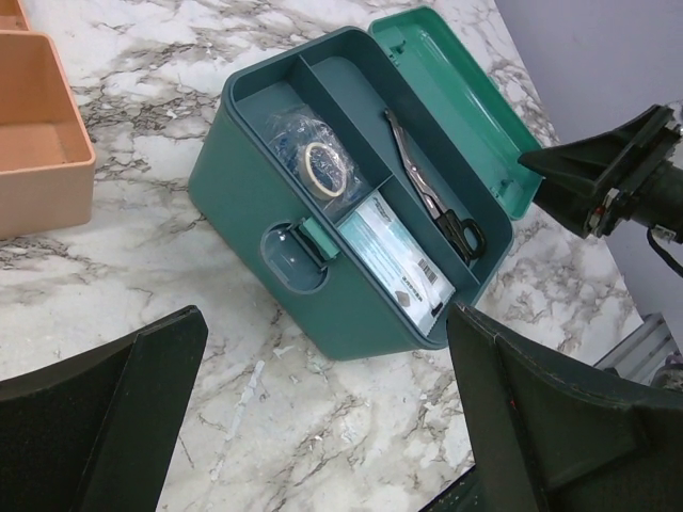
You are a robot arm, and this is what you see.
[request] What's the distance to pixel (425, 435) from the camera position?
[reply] Approximately 39.4cm.
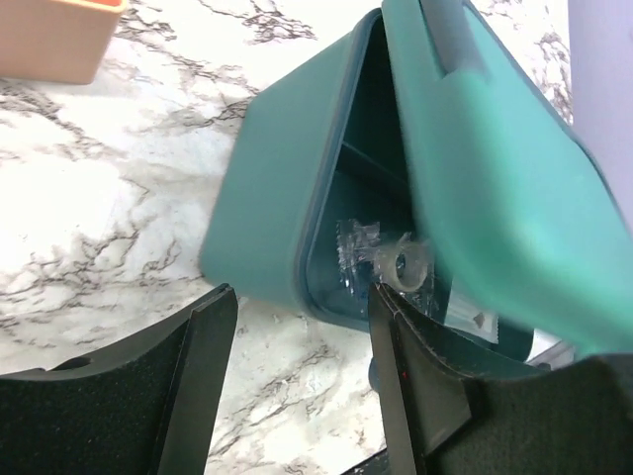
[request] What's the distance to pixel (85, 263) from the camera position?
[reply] Approximately 22.1cm.
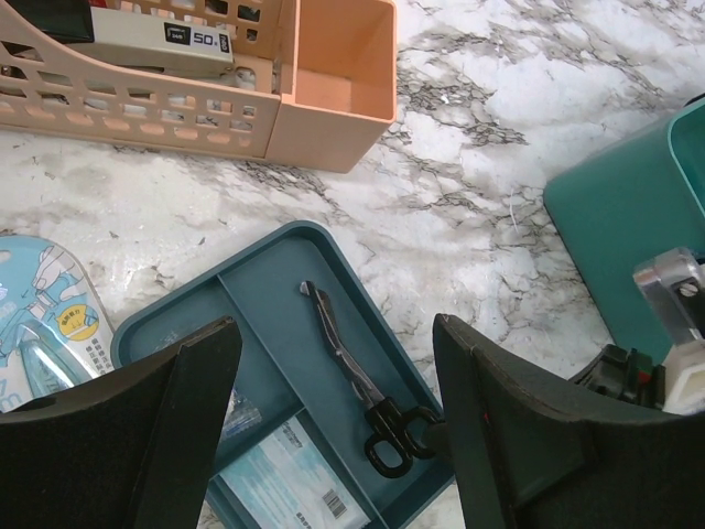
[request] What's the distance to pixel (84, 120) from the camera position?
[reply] Approximately 26.3cm.
